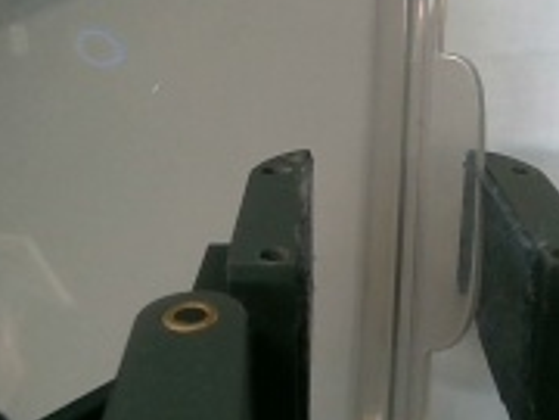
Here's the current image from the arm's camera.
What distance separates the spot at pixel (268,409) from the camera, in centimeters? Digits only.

8.0

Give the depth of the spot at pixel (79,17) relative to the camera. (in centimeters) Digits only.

25.9

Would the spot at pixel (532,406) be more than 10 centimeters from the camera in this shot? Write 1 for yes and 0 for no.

0

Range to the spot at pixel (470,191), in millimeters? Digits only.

96

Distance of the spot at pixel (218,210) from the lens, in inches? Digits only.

7.2

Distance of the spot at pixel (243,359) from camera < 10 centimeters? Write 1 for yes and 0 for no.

1

